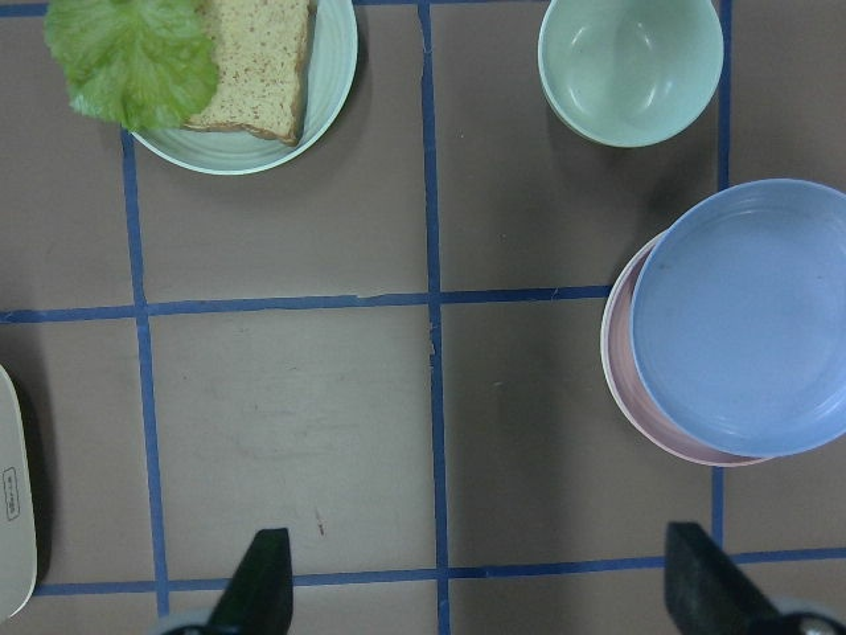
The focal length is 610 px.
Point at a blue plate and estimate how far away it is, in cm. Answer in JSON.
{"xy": [738, 303], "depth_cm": 47.4}
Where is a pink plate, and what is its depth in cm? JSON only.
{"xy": [629, 393], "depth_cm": 50.0}
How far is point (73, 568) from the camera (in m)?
0.52
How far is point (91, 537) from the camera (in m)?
0.52
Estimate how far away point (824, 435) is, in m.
0.46
